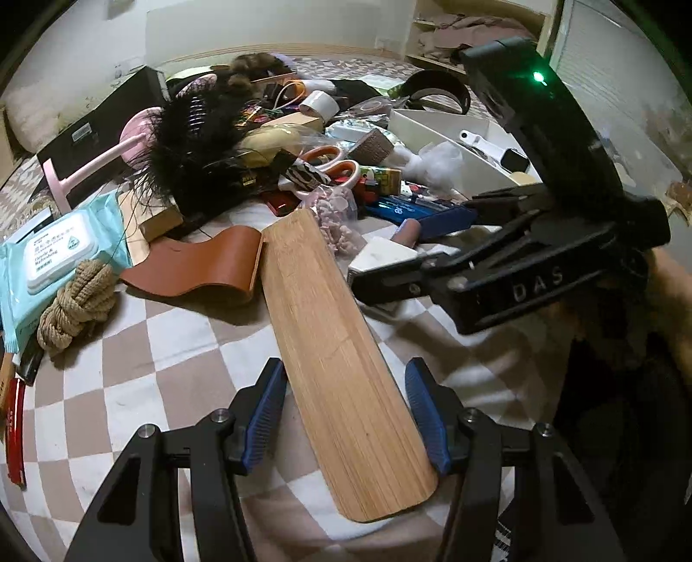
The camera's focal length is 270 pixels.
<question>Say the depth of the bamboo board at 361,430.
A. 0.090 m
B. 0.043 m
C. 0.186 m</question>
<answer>A.</answer>
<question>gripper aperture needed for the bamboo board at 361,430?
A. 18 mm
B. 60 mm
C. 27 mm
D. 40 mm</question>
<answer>D.</answer>
